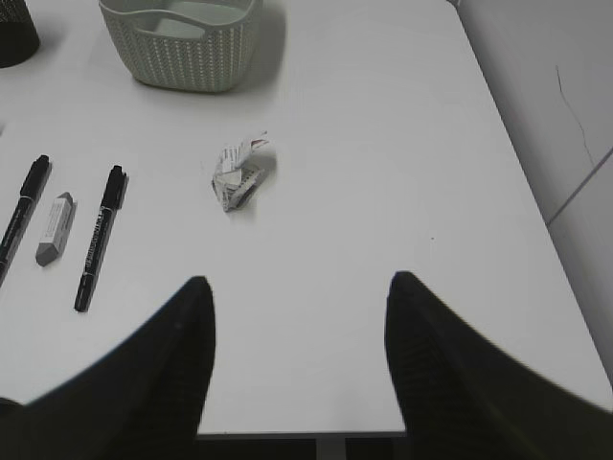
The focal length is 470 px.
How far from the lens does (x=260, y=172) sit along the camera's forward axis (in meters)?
0.436

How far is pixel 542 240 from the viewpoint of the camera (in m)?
0.429

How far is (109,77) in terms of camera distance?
20.00 inches

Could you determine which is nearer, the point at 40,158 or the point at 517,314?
the point at 517,314

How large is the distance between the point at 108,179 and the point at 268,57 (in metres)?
0.246

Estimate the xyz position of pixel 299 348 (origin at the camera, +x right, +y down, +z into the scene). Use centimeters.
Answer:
(-0.7, 10.0, 34.7)

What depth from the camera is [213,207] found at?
0.417 meters

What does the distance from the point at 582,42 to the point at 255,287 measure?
361 millimetres

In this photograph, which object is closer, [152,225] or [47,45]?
[152,225]

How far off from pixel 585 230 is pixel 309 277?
0.800 feet

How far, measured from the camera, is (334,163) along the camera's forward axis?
1.516ft

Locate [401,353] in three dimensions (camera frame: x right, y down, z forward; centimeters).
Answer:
(2.1, 3.2, 10.8)

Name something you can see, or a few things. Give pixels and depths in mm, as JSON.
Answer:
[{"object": "waste paper", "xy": [237, 172], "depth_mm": 426}]

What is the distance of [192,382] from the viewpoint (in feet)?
0.324

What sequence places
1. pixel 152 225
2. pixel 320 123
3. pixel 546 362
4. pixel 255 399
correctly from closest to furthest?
pixel 255 399, pixel 546 362, pixel 152 225, pixel 320 123

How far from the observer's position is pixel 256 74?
21.07 inches

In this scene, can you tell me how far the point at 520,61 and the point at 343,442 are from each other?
0.435 metres

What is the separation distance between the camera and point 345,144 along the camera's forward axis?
480 millimetres
